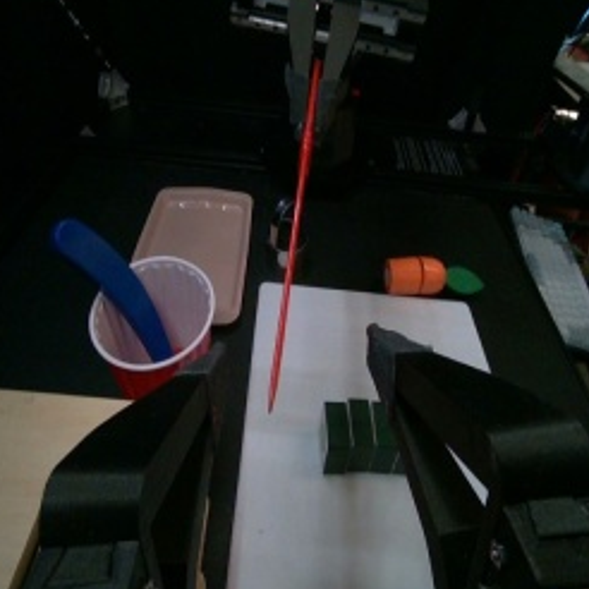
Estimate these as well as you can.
In this image, is the surface at (314, 405) over 0.6 m away from the camera? Answer yes or no. no
Given the surface at (164, 223) and the surface at (408, 501), return the one closer to the camera. the surface at (408, 501)
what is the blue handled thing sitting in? it's in the red cup with the white inside.
Which has the larger depth value, the surface at (393, 286) or the surface at (408, 180)? the surface at (408, 180)
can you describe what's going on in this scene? a black gripper reaches in over a dark table with a white board, some dark green blocks, a cup, a tray and an orange toy with a green end. at the top, another gripper is holding a long thin red stick that points down toward the board.
Determine whether the orange toy carrot at (417, 276) is positioned at a distance of less than 0.78 m from the camera. Answer yes or no. yes
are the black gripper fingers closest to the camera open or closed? they're open, with a wide gap between them.
